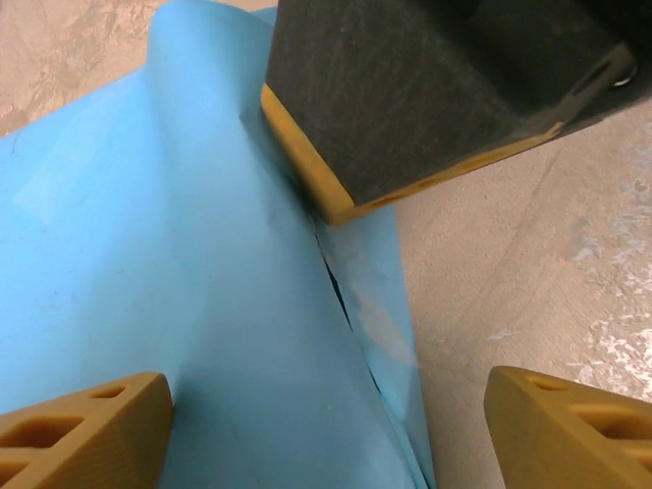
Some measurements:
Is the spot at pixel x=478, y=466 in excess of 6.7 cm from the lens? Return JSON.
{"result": true}
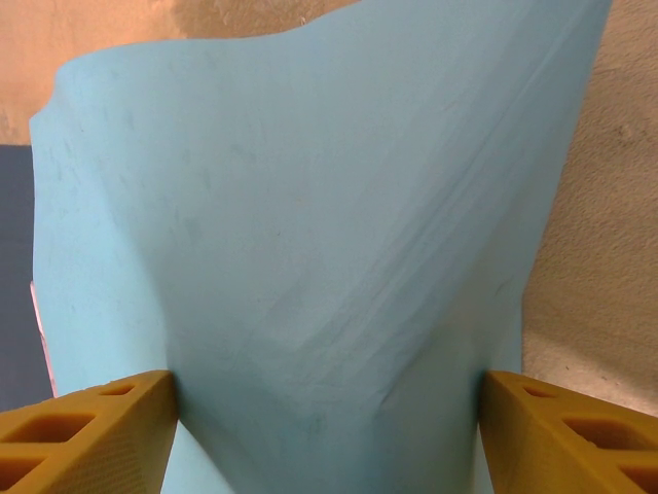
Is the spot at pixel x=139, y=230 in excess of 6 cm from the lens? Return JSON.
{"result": true}
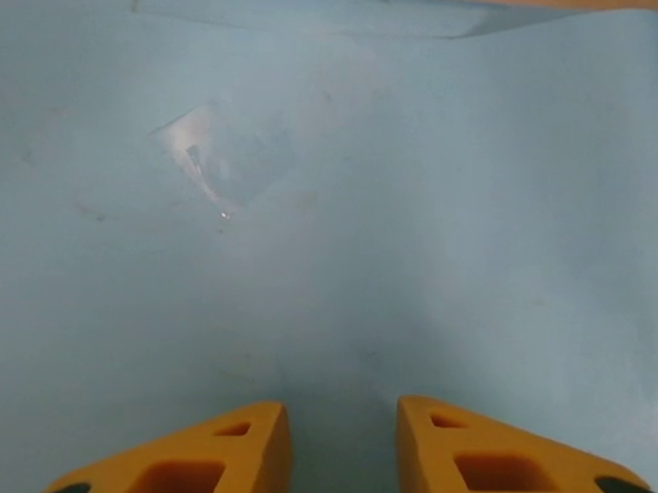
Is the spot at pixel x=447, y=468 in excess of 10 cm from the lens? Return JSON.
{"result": false}
